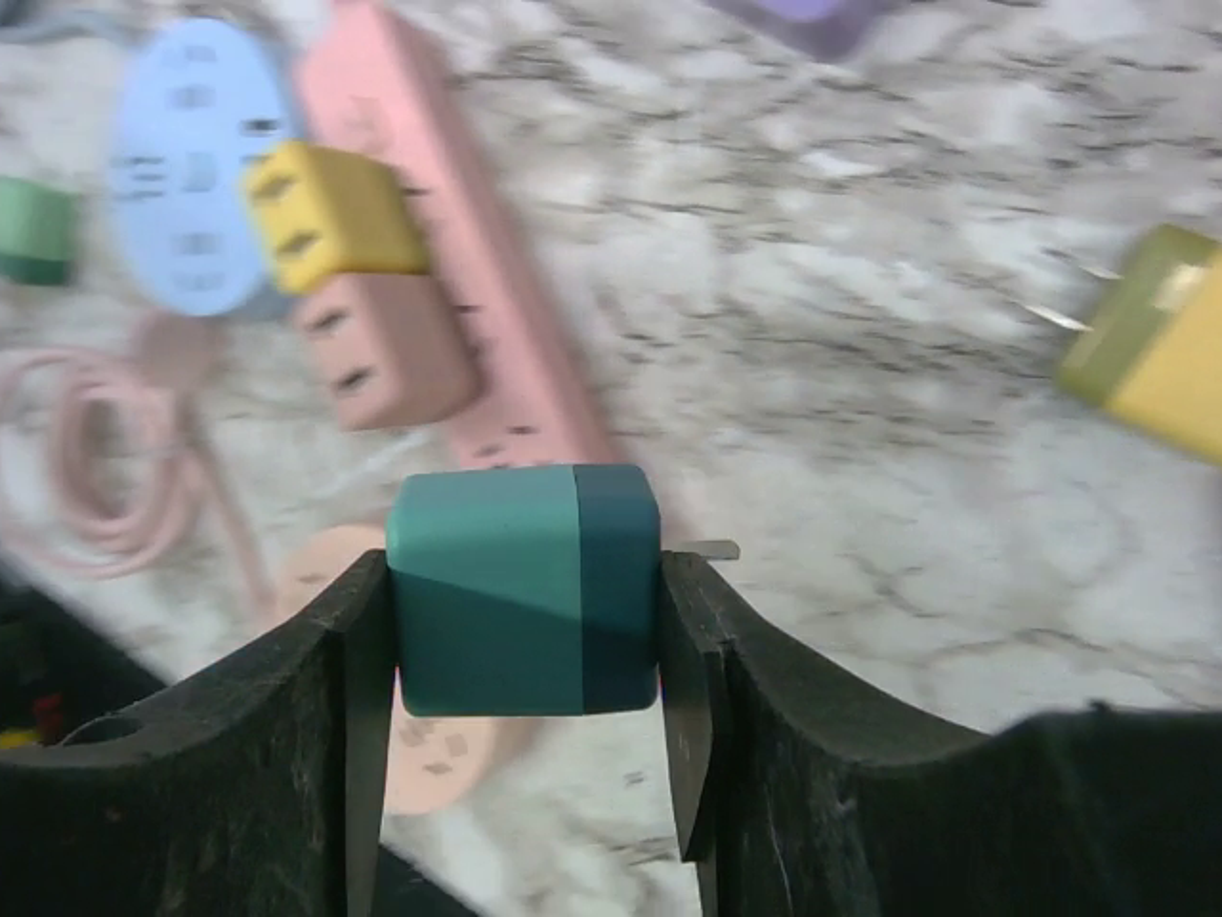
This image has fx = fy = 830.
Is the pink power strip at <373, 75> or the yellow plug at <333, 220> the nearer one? the yellow plug
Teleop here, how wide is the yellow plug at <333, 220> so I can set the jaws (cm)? 4.5 cm
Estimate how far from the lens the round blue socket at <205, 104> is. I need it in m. 0.300 m
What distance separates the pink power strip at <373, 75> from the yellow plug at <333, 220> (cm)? 7.0 cm
